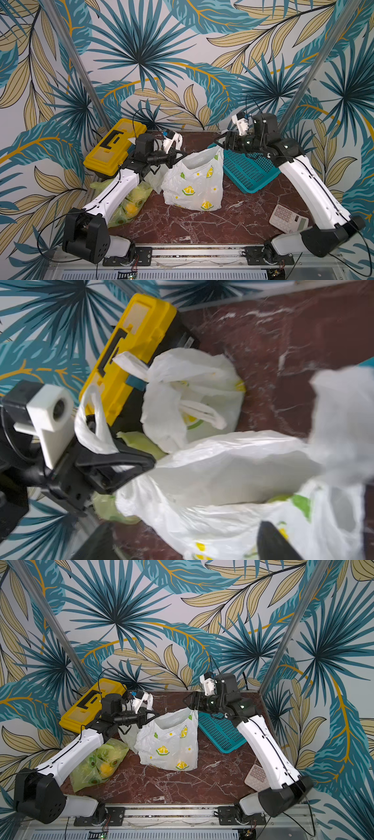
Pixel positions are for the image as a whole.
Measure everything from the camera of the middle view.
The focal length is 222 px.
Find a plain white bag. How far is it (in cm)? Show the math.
Location: (191, 393)
Edge pixels: (142, 405), (237, 374)
Size in pixels = √((237 − 142)² + (405 − 374)²) = 100 px
Physical size ≈ 20.5 cm
Distance = focal length × physical size / size in pixels = 222 × 20.5 / 100 = 45.5 cm
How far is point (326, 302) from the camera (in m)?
0.45
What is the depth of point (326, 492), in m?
0.18
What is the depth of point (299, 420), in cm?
41.5
